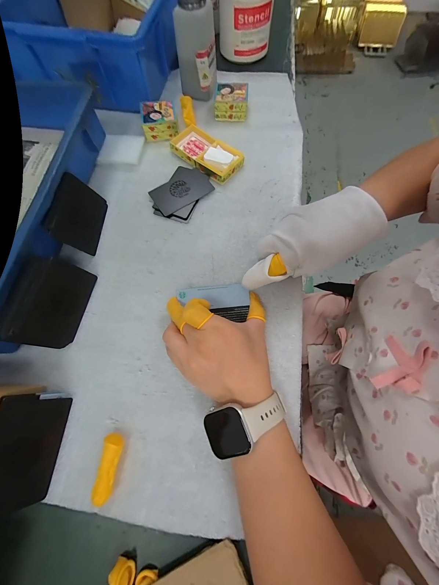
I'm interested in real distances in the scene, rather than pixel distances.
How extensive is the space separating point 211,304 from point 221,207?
0.15 meters

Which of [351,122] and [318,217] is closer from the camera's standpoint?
[318,217]

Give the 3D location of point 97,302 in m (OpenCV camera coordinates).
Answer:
(-0.151, 0.012, 0.266)

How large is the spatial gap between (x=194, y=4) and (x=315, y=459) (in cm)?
69.0

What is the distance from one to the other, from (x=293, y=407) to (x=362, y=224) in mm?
200

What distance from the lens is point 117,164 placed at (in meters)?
0.34

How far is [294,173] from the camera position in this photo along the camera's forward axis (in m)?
0.33

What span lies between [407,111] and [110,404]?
7.384ft

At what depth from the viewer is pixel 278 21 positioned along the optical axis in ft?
1.53

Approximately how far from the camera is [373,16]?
1.51 m

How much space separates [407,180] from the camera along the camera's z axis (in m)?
0.24

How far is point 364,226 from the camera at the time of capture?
0.722 feet

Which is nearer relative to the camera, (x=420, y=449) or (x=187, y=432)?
(x=420, y=449)

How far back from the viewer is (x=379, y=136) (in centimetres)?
138.6

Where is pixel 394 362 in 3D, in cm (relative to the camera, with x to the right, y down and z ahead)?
(14.6, 5.8, 18.1)

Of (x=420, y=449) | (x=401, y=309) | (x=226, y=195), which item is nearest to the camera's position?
(x=420, y=449)

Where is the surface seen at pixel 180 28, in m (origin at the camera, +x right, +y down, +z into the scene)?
(-0.056, -0.378, 0.309)

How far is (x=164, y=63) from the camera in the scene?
0.38 m

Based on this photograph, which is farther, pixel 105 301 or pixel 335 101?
pixel 335 101

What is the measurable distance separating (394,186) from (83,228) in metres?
0.38

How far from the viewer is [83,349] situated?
0.809 ft

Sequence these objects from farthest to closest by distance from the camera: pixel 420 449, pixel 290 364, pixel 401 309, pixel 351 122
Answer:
pixel 351 122
pixel 290 364
pixel 401 309
pixel 420 449

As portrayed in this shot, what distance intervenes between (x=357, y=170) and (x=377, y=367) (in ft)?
5.28
